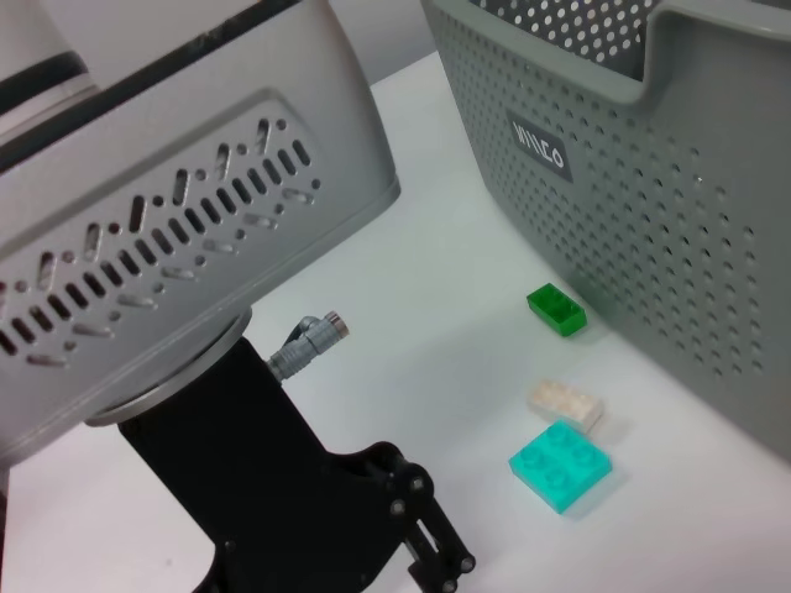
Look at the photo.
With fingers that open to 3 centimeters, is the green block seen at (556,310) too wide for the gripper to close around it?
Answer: No.
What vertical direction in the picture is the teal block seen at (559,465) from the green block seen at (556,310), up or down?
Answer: Down.
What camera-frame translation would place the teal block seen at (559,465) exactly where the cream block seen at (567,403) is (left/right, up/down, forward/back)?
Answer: 0.9 centimeters right; 2.3 centimeters up; 2.5 centimeters forward.
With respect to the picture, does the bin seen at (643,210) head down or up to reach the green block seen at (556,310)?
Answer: Down.
